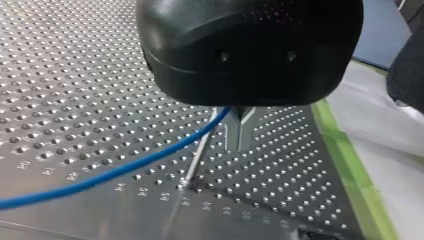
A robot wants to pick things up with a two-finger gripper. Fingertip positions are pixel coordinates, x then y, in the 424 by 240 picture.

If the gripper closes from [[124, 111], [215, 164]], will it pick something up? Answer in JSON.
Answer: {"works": true}

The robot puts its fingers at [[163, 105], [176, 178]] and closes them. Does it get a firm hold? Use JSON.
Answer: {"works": false, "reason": "slips"}

